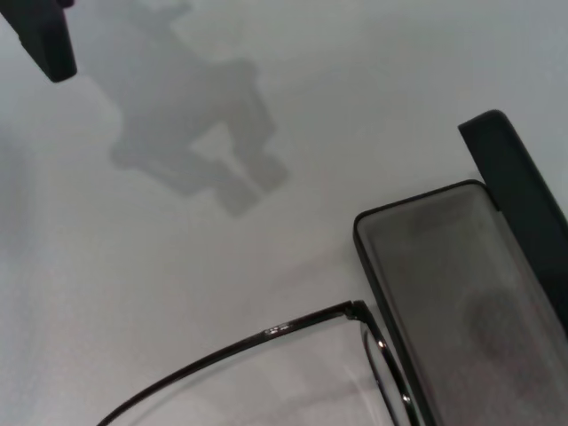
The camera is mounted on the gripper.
The spot at (299, 75) and the spot at (237, 390): which is further from the camera? Reply in plain English. Looks like the spot at (299, 75).
The spot at (477, 58) and the spot at (84, 393): which is further from the camera? Reply in plain English. Looks like the spot at (477, 58).
The case at (461, 267) and the spot at (27, 121): which is further from the camera? Reply in plain English. Looks like the spot at (27, 121).
The spot at (460, 244) and the spot at (382, 36): which is further from the camera? Reply in plain English. Looks like the spot at (382, 36).
how far apart the case at (461, 267) and the spot at (299, 75)
Roughly is fine. Reply in plain English. That's roughly 13 centimeters.
